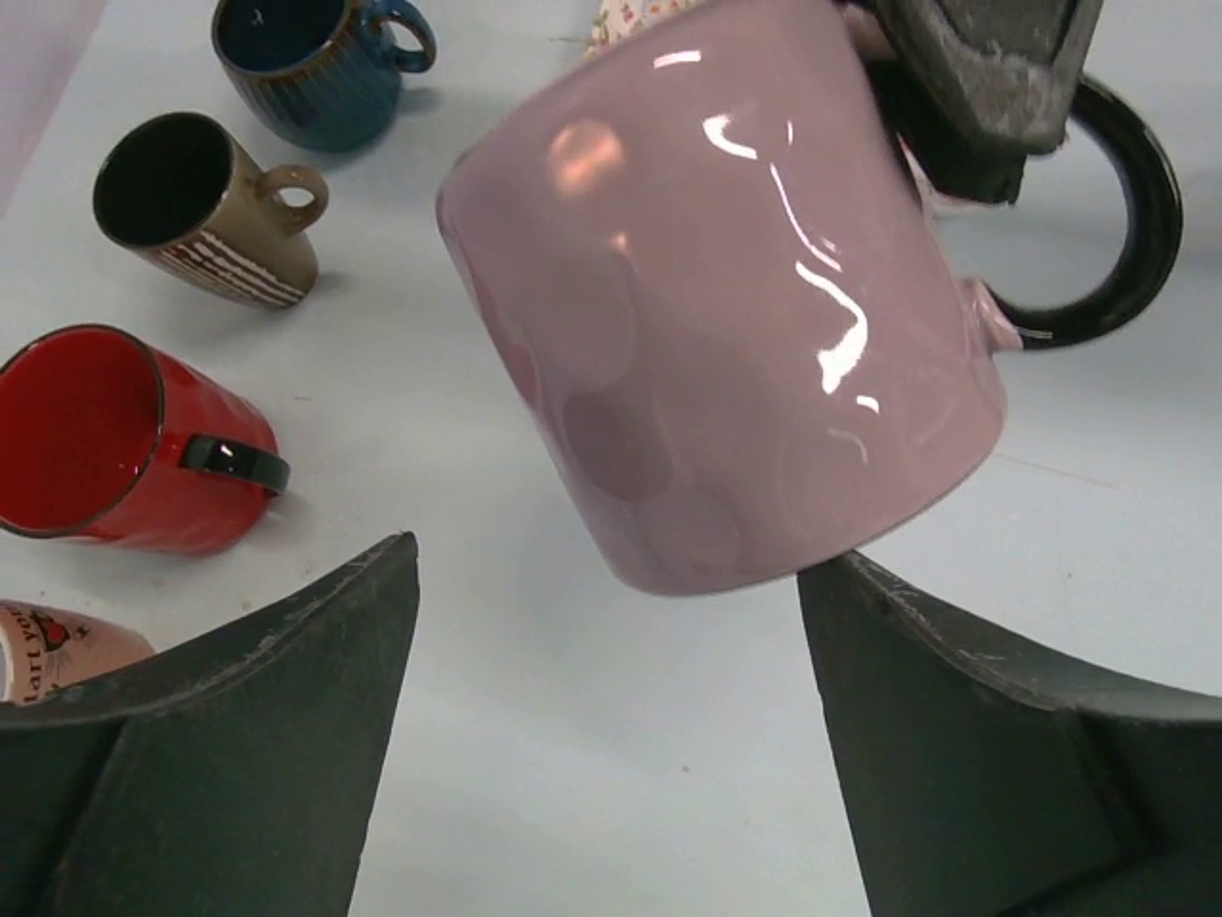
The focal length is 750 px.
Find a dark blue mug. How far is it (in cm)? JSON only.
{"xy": [316, 65], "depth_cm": 35.6}
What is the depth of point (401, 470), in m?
0.361
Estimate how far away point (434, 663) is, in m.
0.335
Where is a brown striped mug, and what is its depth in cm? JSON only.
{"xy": [184, 199], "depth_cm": 35.1}
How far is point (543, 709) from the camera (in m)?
0.322
